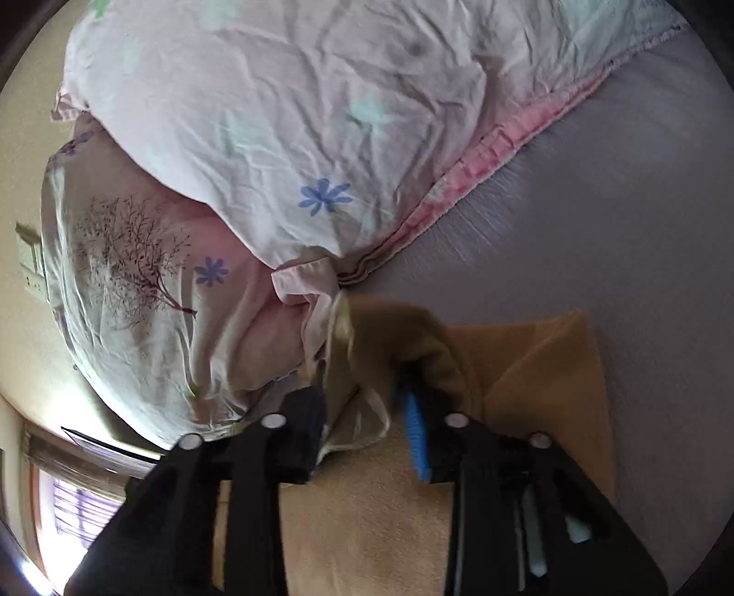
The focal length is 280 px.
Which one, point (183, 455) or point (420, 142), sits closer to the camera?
point (183, 455)

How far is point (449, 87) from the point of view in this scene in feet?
0.293

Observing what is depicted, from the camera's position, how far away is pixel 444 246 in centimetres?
15.5

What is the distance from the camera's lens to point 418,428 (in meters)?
0.079

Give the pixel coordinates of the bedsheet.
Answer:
[620, 206]

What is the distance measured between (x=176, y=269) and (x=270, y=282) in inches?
3.09

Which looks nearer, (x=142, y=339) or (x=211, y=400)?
(x=142, y=339)

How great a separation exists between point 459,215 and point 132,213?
0.237 metres

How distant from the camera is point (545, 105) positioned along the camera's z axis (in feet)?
0.349

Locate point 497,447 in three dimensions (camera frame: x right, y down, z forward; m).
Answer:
(0.035, 0.039, 0.064)

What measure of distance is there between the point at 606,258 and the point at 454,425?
0.288ft

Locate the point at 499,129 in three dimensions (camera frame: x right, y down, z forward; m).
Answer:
(0.073, -0.096, 0.123)

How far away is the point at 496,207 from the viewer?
0.134 metres

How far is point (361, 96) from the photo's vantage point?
0.090 metres

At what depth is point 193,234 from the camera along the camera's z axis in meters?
0.180

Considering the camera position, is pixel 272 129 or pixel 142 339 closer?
pixel 272 129

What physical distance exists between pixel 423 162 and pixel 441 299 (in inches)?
2.81

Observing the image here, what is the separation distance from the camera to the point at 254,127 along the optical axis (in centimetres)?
9.5
